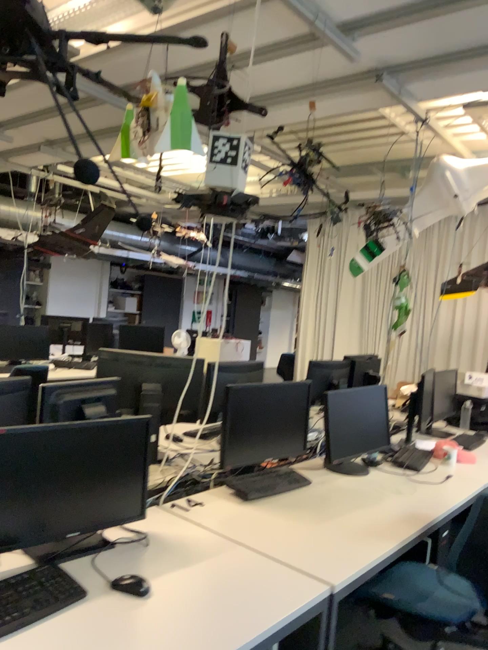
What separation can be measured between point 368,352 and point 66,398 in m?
2.78

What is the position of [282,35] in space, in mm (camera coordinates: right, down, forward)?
(176, -1364, 2566)

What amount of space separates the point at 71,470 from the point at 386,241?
10.1ft

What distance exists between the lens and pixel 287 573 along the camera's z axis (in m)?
1.67

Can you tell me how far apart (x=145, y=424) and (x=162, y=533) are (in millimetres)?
380

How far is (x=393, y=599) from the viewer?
216cm

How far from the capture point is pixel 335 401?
110 inches

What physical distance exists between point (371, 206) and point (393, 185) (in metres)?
0.28

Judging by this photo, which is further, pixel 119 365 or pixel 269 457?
pixel 119 365

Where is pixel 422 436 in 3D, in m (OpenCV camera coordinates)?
(1.22, 0.78, 3.72)

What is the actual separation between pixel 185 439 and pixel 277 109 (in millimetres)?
2154

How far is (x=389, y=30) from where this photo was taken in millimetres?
2420

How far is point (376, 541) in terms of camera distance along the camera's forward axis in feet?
6.60

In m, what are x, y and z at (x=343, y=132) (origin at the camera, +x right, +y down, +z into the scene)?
(0.81, -1.59, 4.49)

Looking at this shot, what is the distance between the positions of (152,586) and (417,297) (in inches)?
148

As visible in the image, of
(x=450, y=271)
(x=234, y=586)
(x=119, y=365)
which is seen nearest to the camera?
(x=234, y=586)

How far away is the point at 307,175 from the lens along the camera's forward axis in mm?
2391

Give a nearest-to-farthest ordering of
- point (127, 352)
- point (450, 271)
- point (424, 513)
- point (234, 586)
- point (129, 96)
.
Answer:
point (234, 586) → point (129, 96) → point (424, 513) → point (127, 352) → point (450, 271)

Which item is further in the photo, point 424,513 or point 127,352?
point 127,352

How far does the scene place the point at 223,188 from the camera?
74.1 inches

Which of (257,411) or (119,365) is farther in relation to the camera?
(119,365)

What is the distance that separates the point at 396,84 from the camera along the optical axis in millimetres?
2939

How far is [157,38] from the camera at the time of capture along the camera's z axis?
131cm
